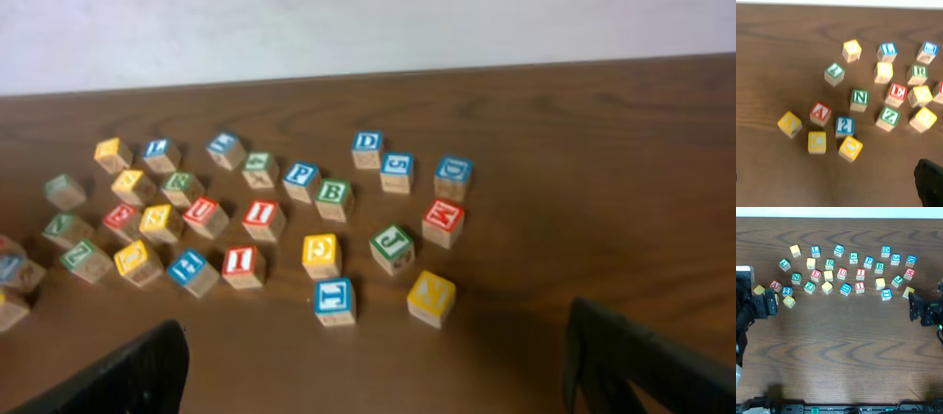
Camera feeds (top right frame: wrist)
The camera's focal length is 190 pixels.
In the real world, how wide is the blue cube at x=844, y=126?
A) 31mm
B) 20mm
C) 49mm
A)
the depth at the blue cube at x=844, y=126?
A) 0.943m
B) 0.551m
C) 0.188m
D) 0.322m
D)
